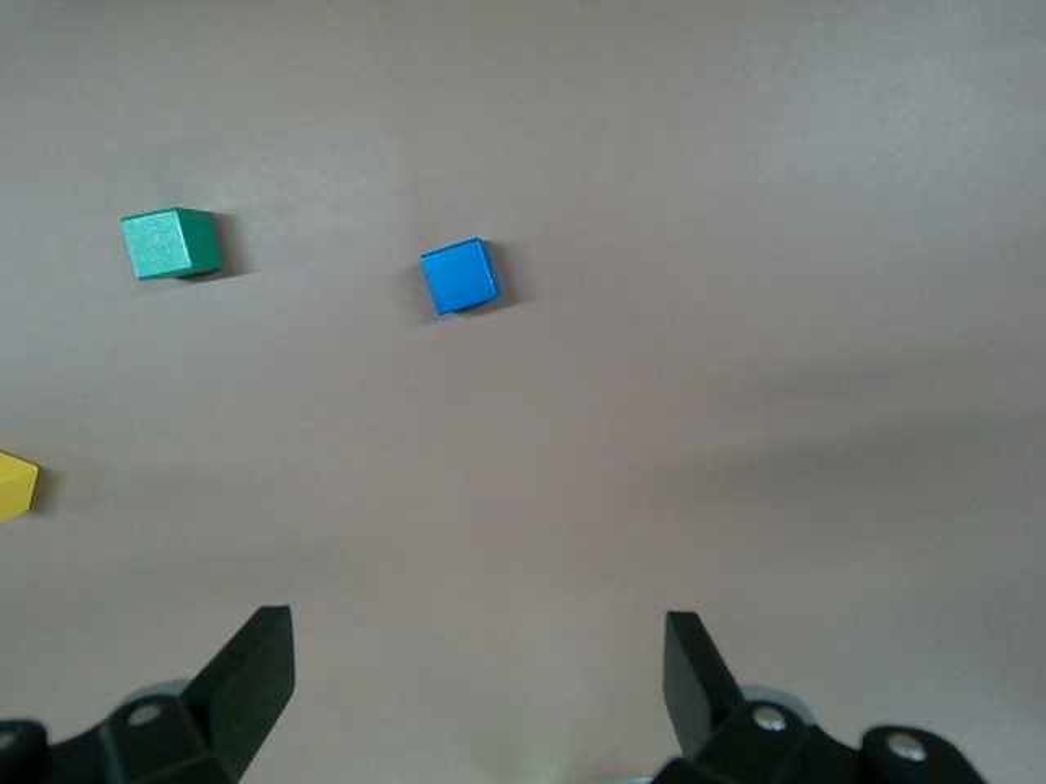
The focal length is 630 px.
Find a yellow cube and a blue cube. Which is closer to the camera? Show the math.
Yellow cube: at (17, 472), depth ≈ 56.6 cm
Blue cube: at (460, 273), depth ≈ 49.5 cm
Depths: 49.5 < 56.6
Closer: blue cube
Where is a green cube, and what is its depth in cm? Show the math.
Pixel: (172, 244)
Edge pixels: (165, 209), (178, 276)
Apparent span = √((178 − 165)² + (276 − 209)²) = 68 px
Physical span ≈ 5.3 cm
Depth = focal length × physical span ÷ apparent span = 630 × 5.3 ÷ 68 = 49.1 cm
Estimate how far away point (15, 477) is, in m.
0.560
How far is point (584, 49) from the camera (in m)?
0.508
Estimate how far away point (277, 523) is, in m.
0.598
